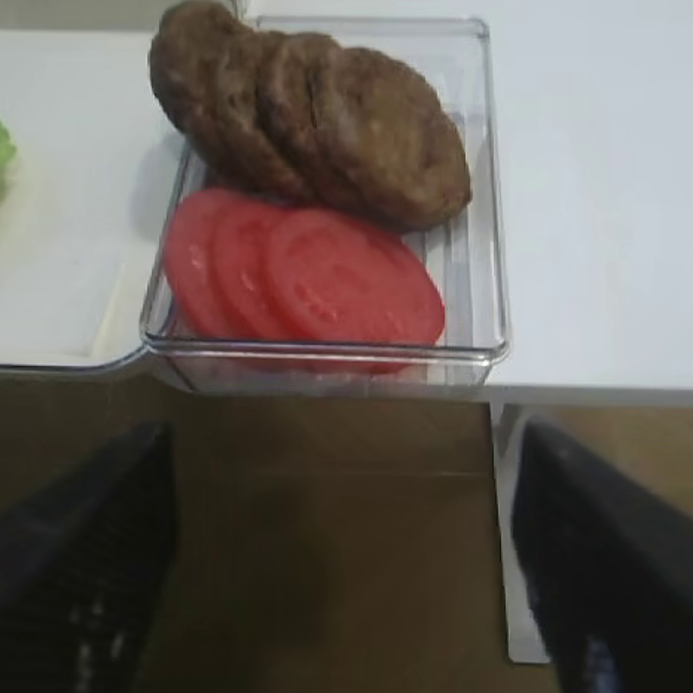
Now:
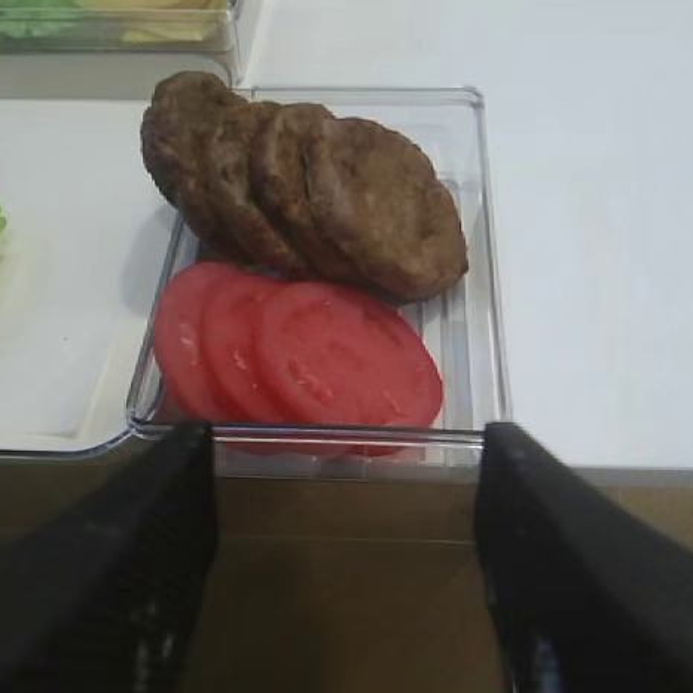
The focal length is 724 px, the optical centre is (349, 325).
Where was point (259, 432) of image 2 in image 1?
[268, 348]
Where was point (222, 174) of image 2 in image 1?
[229, 102]
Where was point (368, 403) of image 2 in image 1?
[371, 325]
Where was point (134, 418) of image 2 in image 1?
[148, 334]
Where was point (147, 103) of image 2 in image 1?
[155, 31]
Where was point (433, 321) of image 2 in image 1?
[436, 249]
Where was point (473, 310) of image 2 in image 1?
[476, 238]
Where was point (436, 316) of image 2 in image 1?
[439, 244]
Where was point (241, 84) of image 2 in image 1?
[247, 13]
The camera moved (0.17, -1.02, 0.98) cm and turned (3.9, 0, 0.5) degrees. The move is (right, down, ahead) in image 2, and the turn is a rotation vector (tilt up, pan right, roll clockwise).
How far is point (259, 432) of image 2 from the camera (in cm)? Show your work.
Same point in image 1: (268, 348)
Lens distortion: small
Without the rotation = (268, 348) rotated by (-3.9, 0, -0.5) degrees = (268, 398)
Parallax in y = 398 − 432 = -34 px
Pixels from centre = 398 − 325 = 73 px
Depth = (focal length × move down − pixels from centre × move ahead) ÷ parallax = (724 × (-1.02) − 73 × 0.98) ÷ (-34) = (-738.48 − 71.54) ÷ (-34) = -810.02 ÷ (-34) = 23.8 cm
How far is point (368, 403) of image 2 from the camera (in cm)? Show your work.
Same point in image 1: (371, 325)
Lens distortion: small
Without the rotation = (371, 325) rotated by (-3.9, 0, -0.5) degrees = (371, 374)
Parallax in y = 374 − 403 = -29 px
Pixels from centre = 374 − 325 = 49 px
Depth = (focal length × move down − pixels from centre × move ahead) ÷ parallax = (724 × (-1.02) − 49 × 0.98) ÷ (-29) = (-738.48 − 48.02) ÷ (-29) = -786.5 ÷ (-29) = 27.1 cm
